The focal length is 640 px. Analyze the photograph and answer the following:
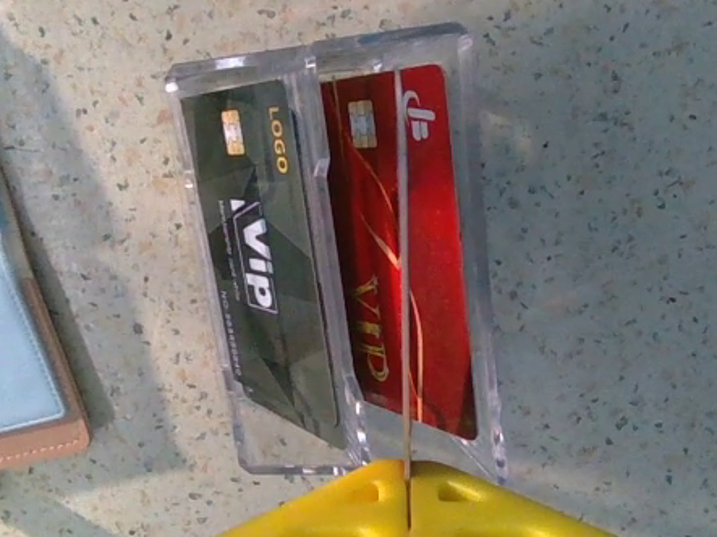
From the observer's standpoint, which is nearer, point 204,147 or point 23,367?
point 204,147

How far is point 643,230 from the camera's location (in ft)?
0.622

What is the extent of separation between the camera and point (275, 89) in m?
0.142

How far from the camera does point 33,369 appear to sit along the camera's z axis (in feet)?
0.666

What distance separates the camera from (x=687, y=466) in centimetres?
20.9

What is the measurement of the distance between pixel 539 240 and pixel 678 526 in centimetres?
11.7

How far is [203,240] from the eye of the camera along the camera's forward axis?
0.642 ft

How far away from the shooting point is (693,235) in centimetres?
18.9

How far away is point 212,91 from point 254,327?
2.54 inches

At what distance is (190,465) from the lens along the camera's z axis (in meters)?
0.221

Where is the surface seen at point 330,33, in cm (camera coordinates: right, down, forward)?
(-0.8, -6.8, 18.1)

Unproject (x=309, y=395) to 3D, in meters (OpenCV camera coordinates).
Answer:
(-0.012, 0.033, 0.166)

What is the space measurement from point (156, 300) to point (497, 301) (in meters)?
0.109

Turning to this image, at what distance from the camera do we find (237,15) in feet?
0.598

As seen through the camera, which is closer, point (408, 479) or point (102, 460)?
point (408, 479)

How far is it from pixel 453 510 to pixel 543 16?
14.9 centimetres

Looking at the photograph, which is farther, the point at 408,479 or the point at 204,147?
the point at 204,147

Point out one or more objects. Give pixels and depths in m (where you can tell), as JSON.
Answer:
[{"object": "red card", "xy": [439, 270], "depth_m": 0.139}, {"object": "clear tray", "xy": [206, 84]}, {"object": "dark VIP card", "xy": [261, 270], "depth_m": 0.169}]
